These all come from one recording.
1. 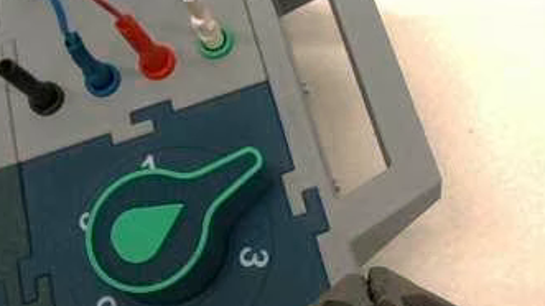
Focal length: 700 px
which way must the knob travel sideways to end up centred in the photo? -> right
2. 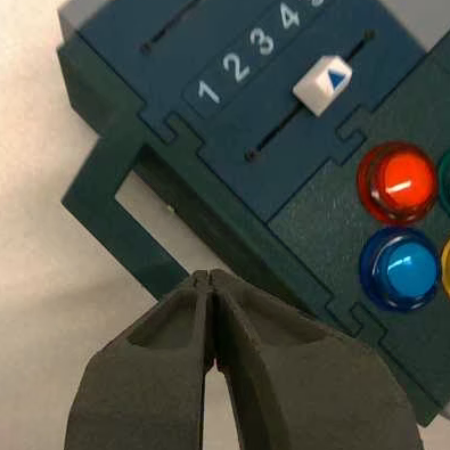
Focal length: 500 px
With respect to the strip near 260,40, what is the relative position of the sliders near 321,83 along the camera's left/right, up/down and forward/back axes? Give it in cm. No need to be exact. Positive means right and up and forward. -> (+2, -2, -1)
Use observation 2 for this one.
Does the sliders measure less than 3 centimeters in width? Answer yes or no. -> yes
